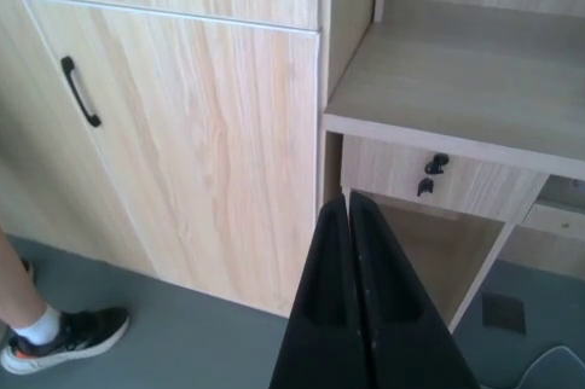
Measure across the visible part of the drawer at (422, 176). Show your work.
Real size ~ 28.2 cm
Endpoints: (342, 160), (534, 199)
Size in pixels = sqrt((534 - 342)**2 + (199 - 160)**2) = 196 px
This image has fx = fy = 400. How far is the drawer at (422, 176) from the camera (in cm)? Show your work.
Depth = focal length * real size / size in pixels = 400 * 28.2 / 196 = 57.6 cm
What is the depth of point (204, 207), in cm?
77.5
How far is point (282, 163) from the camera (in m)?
0.637
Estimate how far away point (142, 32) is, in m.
0.539
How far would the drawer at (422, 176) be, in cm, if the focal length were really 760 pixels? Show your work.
Depth = focal length * real size / size in pixels = 760 * 28.2 / 196 = 109.3 cm
